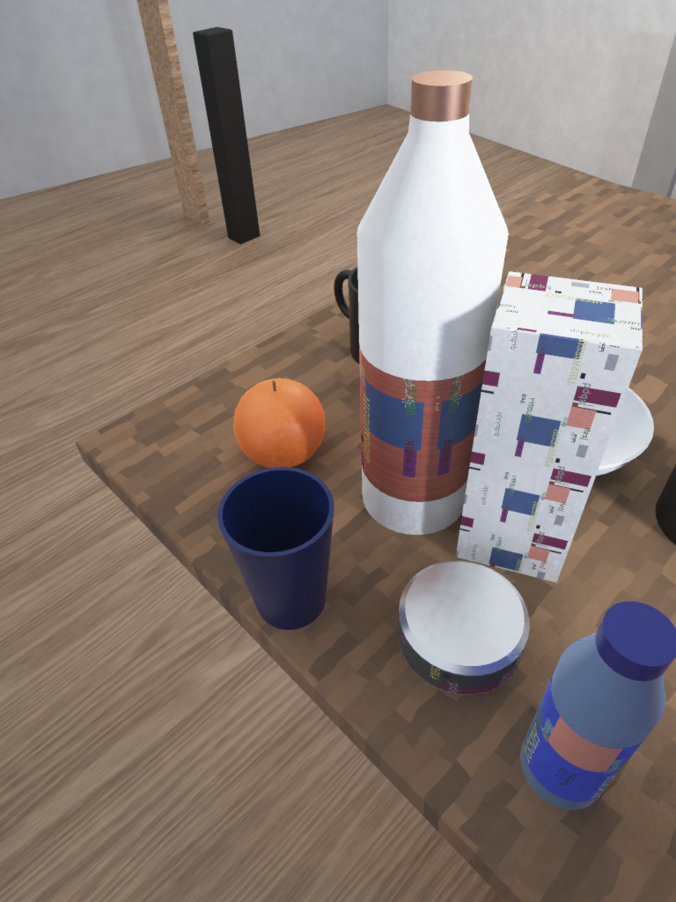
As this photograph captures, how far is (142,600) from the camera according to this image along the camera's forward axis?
1.309 meters

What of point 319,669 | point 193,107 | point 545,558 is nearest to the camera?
point 319,669

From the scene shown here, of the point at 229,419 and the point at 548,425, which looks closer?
the point at 548,425

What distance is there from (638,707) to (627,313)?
200mm

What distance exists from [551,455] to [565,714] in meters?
0.150

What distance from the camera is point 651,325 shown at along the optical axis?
68.8 cm

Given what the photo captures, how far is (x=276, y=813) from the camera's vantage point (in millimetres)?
1004

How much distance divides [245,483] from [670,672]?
0.306 meters

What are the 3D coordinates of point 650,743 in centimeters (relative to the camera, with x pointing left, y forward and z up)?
(-19.0, 36.8, -17.7)

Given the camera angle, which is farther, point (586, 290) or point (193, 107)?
point (193, 107)

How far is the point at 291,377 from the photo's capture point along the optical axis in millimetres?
646

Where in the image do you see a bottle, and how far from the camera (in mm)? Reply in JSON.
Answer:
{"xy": [426, 312], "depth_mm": 347}

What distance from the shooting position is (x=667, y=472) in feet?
1.725

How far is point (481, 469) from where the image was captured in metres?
0.399

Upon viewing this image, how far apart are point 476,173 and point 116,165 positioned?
341.6cm

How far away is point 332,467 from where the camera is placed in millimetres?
547

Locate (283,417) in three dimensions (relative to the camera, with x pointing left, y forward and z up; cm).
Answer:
(4.4, 49.8, 2.8)

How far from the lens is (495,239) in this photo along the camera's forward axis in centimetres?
33.6

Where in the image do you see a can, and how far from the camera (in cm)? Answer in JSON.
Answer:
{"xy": [462, 627], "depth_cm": 39.0}
